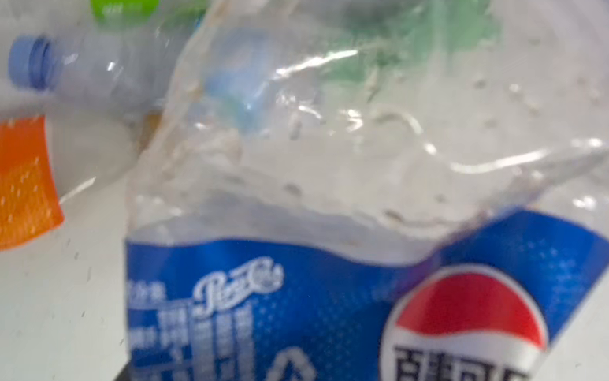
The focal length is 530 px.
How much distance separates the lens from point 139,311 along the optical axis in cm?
8.1

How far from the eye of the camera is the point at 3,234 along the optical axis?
29.2cm

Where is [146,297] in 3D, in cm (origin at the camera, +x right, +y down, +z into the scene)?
(-2.3, 1.3, 8.0)

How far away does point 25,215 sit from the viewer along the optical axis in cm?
29.4

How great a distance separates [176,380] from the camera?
79 millimetres

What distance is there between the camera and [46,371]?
0.335 m

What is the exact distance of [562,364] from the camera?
41.3 cm

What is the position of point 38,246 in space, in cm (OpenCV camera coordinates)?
(-16.4, 2.9, 34.1)

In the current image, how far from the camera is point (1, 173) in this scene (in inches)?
11.68

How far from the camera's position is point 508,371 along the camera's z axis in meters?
0.073

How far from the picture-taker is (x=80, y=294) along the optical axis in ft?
1.126

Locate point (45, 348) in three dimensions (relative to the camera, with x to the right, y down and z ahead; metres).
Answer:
(-0.152, 0.082, 0.336)
